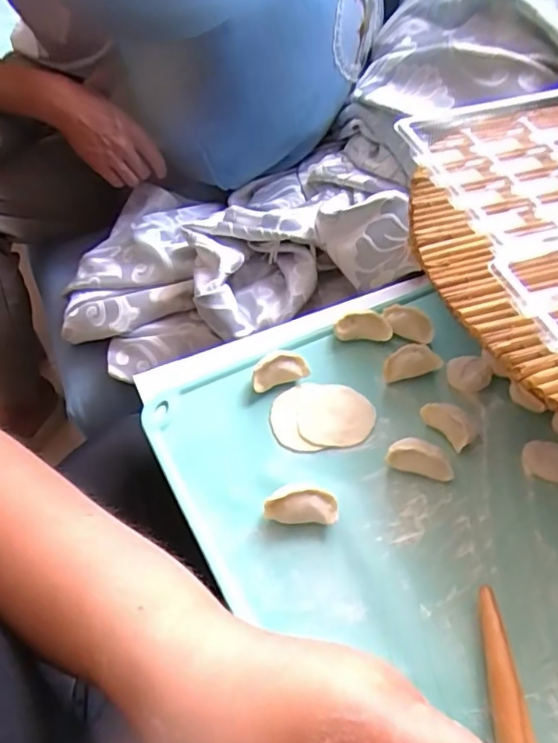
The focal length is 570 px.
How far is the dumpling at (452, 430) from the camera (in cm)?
48.4
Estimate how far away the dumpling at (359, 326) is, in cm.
55.3
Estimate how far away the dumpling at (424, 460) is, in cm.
45.8
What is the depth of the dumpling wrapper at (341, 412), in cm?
50.1
